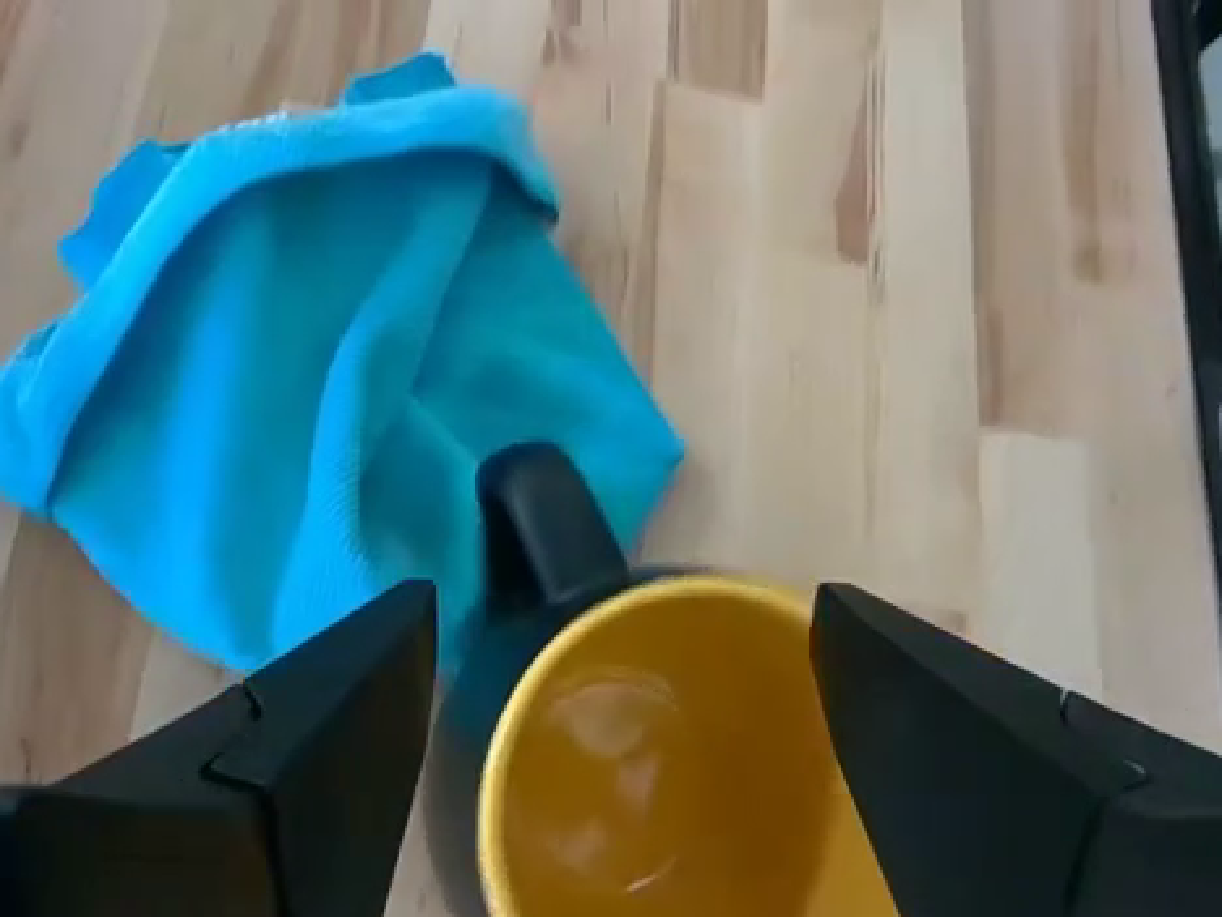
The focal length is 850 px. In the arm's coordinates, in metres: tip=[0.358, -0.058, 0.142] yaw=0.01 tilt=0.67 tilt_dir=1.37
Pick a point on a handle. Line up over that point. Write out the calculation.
Handle: at (549, 539)
Going straight down, the gripper lands at: (574, 661)
Offset right in the picture ~ -0.003 m
Offset up in the picture ~ 0.026 m
Picture right, in the arm's axes = (cos(yaw), sin(yaw)) = (cos(0.01), sin(0.01)) = (1.000, 0.010)
Picture up, in the arm's axes = (-sin(yaw), cos(yaw)) = (-0.010, 1.000)
Move = offset right * picture right + offset up * picture up = -0.003 * (1.000, 0.010) + 0.026 * (-0.010, 1.000) = (-0.003, 0.026) m
Goal = tip + move = (0.358, -0.058) + (-0.003, 0.026) = (0.355, -0.032) m
Distance to move = sqrt((-0.003)**2 + 0.026**2) = 0.026 m
Lined up already (within 0.02 m)? 0.026 >= 0.02, so no
